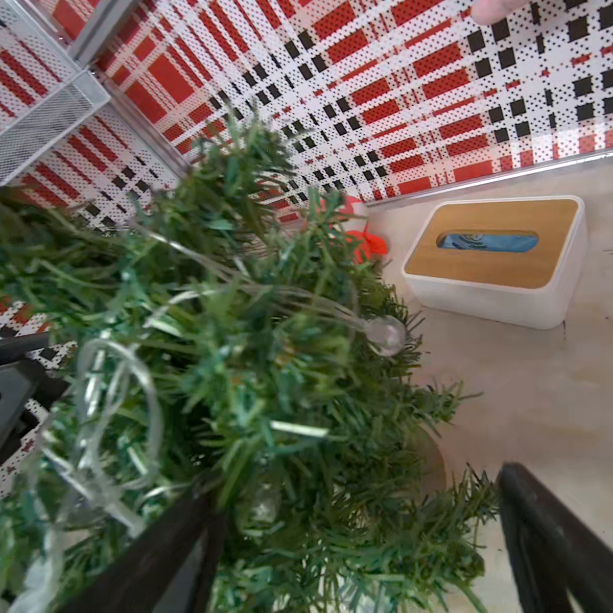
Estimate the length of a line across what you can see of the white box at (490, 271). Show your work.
Actual size: about 13.6 cm
Endpoints: (482, 317), (505, 198)
Apparent size = sqrt((505 - 482)^2 + (317 - 198)^2) = 121 px
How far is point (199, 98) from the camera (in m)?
0.672
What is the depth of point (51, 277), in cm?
11.2
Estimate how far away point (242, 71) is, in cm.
59.4
